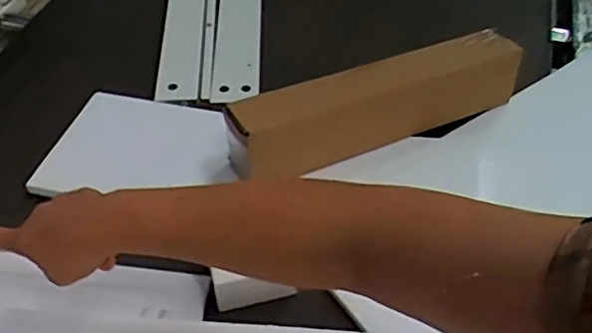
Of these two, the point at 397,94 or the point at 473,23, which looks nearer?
the point at 397,94

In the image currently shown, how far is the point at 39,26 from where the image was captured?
110.4 cm

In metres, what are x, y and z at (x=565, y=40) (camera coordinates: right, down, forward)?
(0.403, -0.188, 0.945)

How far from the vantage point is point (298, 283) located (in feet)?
1.402

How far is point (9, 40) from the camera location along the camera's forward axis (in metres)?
1.097

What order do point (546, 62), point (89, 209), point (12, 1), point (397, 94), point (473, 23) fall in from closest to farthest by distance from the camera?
point (89, 209) < point (397, 94) < point (546, 62) < point (12, 1) < point (473, 23)

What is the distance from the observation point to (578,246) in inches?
11.46

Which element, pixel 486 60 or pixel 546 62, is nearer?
pixel 486 60

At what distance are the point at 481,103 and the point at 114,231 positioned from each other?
542mm

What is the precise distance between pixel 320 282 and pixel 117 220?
0.503 ft

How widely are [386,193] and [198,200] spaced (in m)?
0.132

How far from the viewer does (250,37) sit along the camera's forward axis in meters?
1.105

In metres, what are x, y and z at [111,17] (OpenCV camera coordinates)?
(-0.326, -0.263, 1.116)

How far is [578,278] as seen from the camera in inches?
11.12

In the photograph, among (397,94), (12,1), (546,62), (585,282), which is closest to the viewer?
(585,282)

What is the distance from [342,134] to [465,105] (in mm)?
169

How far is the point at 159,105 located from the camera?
911 millimetres

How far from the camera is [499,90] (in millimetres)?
814

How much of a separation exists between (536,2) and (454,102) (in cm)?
36.1

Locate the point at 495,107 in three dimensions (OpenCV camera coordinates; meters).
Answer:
(0.265, -0.079, 0.838)

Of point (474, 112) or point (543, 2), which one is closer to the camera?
point (474, 112)

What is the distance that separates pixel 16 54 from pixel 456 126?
0.749m

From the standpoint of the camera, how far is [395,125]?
0.807 meters
